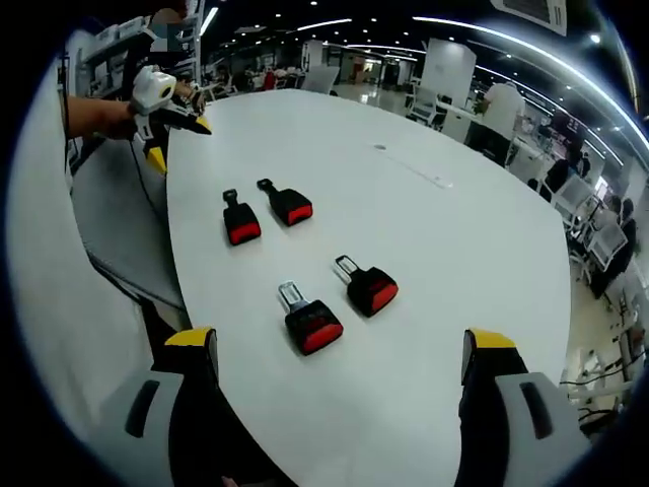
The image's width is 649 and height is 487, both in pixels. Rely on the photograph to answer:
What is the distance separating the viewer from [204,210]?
1.211 feet

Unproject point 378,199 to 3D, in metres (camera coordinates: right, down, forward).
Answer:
(0.102, -0.093, 0.440)

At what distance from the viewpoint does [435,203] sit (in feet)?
1.519

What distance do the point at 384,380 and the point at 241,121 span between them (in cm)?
105.6

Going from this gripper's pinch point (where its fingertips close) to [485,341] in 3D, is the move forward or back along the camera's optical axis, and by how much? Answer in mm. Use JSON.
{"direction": "back", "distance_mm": 47}

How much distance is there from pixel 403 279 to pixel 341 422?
209 millimetres

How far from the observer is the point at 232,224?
301mm

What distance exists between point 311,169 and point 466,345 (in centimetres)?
48.4

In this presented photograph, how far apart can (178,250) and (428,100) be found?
348.3 cm

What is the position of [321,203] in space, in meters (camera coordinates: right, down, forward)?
(-0.016, -0.077, 0.410)

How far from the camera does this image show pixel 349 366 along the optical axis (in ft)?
0.670

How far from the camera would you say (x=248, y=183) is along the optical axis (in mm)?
442

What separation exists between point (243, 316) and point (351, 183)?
14.20 inches

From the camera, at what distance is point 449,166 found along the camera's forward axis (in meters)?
0.661

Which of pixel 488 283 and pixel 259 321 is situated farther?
pixel 488 283

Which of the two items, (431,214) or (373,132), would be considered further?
(373,132)

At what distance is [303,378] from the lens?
0.625 ft

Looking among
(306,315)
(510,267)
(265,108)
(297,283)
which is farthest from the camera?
(265,108)

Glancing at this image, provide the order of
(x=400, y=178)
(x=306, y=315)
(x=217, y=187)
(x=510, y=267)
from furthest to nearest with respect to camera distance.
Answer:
(x=400, y=178)
(x=217, y=187)
(x=510, y=267)
(x=306, y=315)

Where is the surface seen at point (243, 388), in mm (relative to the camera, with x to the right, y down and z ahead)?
(-90, 150, 173)

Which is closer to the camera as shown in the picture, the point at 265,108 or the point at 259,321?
the point at 259,321

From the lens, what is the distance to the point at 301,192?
430 millimetres

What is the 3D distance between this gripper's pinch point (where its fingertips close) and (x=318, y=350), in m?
0.108

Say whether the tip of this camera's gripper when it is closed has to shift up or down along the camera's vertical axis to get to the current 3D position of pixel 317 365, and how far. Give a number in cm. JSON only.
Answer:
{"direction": "down", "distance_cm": 6.9}

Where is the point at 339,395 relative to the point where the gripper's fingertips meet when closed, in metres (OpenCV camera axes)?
(0.005, 0.093, 0.055)

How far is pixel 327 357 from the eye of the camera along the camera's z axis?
0.211 m

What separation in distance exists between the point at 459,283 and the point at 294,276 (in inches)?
10.12
